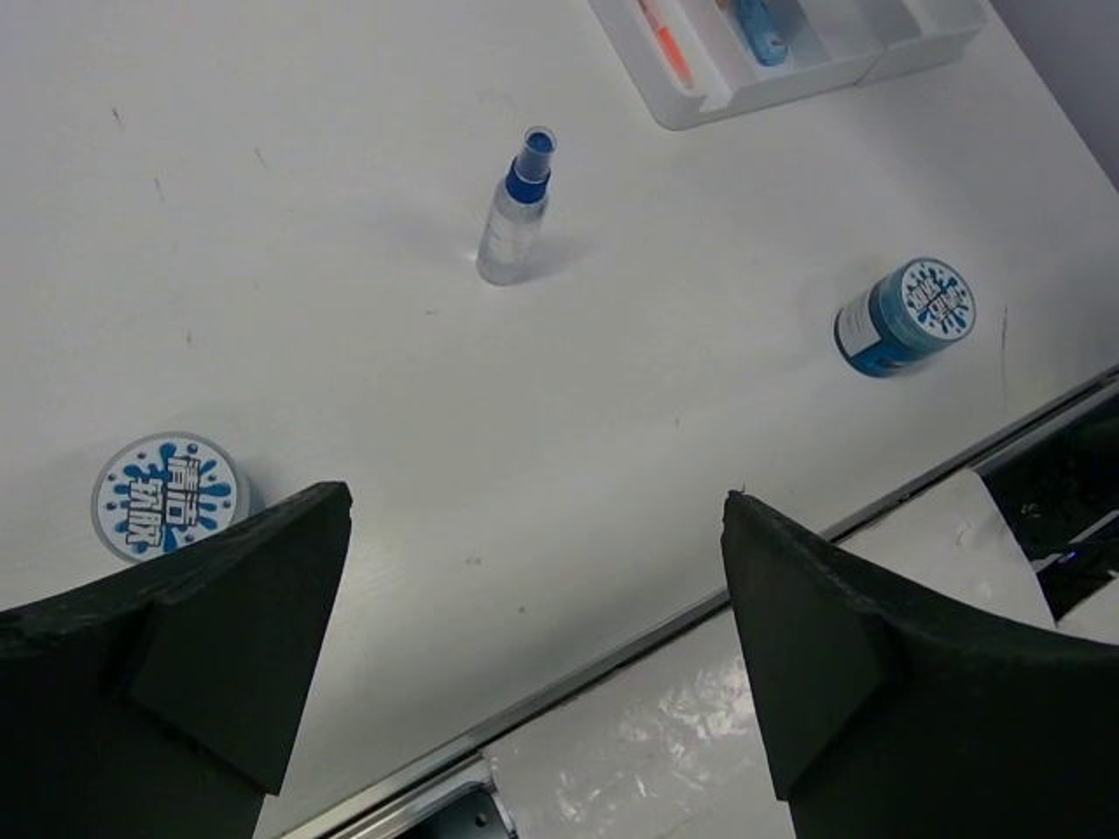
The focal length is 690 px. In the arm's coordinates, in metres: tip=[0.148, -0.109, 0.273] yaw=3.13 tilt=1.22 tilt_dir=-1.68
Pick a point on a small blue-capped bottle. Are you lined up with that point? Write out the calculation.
Small blue-capped bottle: pixel (915, 313)
Spot straight below the gripper: (429, 598)
Error right in the picture ~ 0.297 m
Error up in the picture ~ 0.186 m
Picture right, in the arm's axes = (cos(yaw), sin(yaw)) = (cos(3.13), sin(3.13)) = (-1.000, 0.012)
Picture up, in the arm's axes = (-sin(yaw), cos(yaw)) = (-0.012, -1.000)
Move = error right * picture right + error up * picture up = 0.297 * (-1.000, 0.012) + 0.186 * (-0.012, -1.000) = (-0.299, -0.182) m
Target = tip + move = (0.148, -0.109) + (-0.299, -0.182) = (-0.151, -0.291) m
Distance to move = sqrt((-0.299)**2 + (-0.182)**2) = 0.350 m
Lined up (within 0.02 m)? 0.350 >= 0.02, so no
